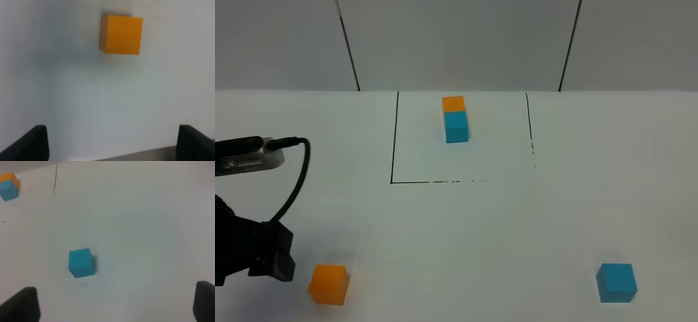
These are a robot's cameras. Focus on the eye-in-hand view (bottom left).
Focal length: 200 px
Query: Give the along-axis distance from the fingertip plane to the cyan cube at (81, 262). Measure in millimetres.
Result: 247
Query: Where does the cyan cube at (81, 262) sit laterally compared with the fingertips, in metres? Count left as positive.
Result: +0.053
